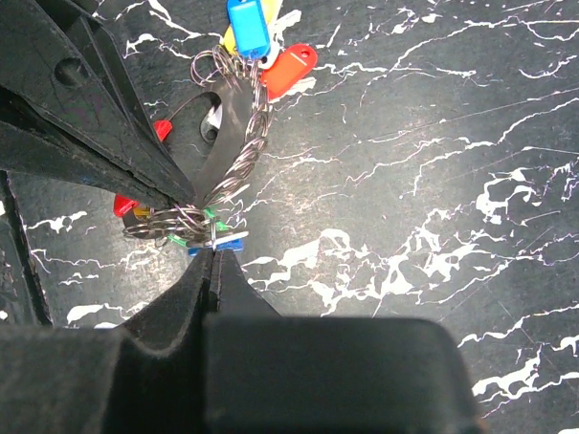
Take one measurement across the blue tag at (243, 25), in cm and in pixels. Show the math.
True size ≈ 2.1 cm
Edges: (232, 28), (265, 20)
Size in the image = √((265 − 232)² + (28 − 20)²) = 34 px
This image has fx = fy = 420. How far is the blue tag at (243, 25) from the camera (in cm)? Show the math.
Depth = focal length × true size / size in the image = 420 × 2.1 / 34 = 25.9 cm
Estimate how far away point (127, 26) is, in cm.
27.5
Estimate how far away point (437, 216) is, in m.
0.287
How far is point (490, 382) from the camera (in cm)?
29.6
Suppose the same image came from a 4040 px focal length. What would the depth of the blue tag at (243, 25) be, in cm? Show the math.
Depth = focal length × true size / size in the image = 4040 × 2.1 / 34 = 249.5 cm
